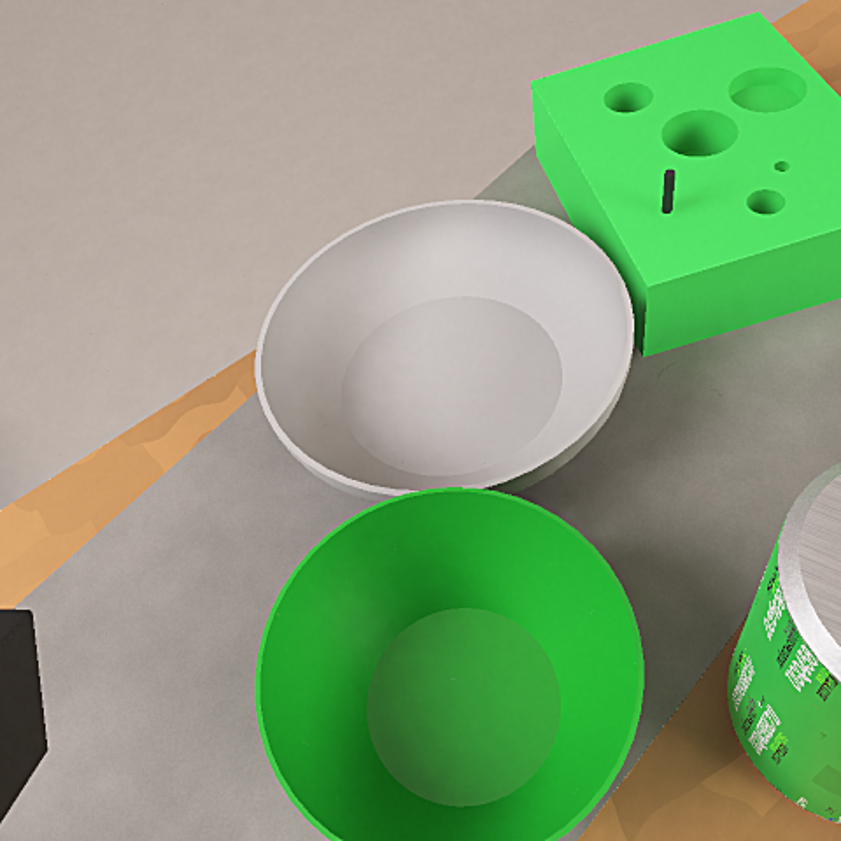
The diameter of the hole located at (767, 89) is 3.4 cm.
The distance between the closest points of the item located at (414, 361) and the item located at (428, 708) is 0.8 cm.
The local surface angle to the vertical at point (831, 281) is 0°.
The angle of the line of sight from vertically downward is 36°.
